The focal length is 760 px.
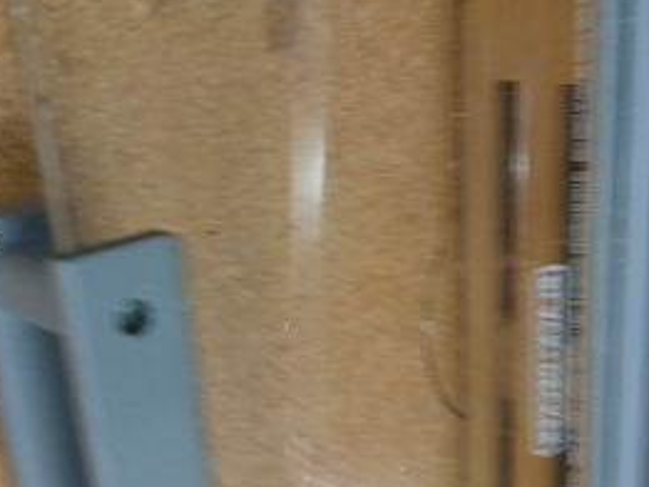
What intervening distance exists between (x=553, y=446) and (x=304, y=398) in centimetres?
8.0

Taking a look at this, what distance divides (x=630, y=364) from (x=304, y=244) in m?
0.109

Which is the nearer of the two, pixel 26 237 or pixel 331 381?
pixel 26 237

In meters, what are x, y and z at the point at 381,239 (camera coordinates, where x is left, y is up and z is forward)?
(-0.020, 0.001, 0.261)

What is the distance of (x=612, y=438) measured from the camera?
0.812ft

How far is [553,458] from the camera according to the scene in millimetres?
261

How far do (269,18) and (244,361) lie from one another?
0.337 feet

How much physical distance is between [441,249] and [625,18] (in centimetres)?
10.3

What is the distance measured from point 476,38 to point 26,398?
18.1 centimetres

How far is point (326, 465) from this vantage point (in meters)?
0.266

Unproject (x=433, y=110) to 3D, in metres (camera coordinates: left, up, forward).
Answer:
(-0.038, 0.046, 0.263)

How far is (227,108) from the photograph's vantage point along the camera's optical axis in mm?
213

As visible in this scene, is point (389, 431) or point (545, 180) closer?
point (545, 180)

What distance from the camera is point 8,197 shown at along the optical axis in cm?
18.2

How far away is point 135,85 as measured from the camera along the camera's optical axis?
0.195 m

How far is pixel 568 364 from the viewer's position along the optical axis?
9.19 inches

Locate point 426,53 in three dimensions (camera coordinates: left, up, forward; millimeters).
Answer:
(-34, 64, 256)

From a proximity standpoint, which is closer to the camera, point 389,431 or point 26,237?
point 26,237

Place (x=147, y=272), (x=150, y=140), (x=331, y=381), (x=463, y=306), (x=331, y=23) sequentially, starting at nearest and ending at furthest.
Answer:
(x=147, y=272), (x=150, y=140), (x=331, y=23), (x=331, y=381), (x=463, y=306)

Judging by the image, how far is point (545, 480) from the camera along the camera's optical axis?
27.0 cm

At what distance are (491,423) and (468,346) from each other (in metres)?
0.031

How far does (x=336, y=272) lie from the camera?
0.823 feet

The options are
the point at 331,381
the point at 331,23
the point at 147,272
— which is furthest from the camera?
the point at 331,381
